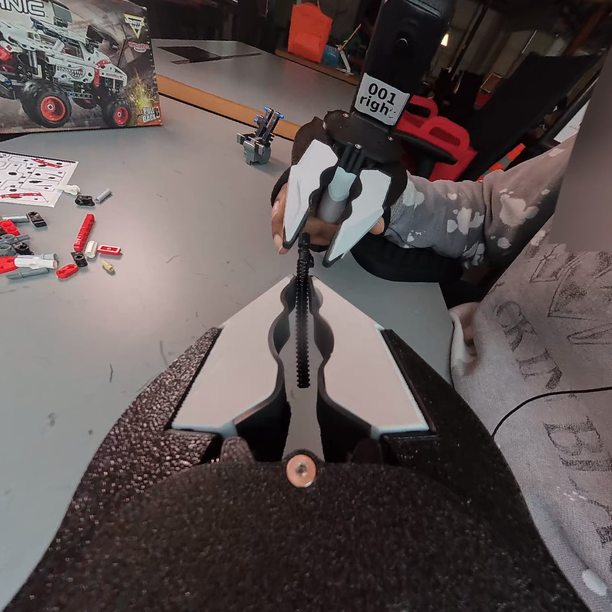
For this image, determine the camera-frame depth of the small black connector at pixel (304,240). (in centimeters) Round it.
The small black connector at pixel (304,240) sits about 15 cm away.

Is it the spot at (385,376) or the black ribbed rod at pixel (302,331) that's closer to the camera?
Going with the spot at (385,376).

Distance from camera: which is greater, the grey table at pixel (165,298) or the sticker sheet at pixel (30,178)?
The sticker sheet is further away.

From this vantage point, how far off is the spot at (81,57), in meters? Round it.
It's 0.33 m away.

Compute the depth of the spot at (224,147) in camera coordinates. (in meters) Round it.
That's 0.47 m.

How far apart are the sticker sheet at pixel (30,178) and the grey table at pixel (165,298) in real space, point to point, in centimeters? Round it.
Close to 23 cm.

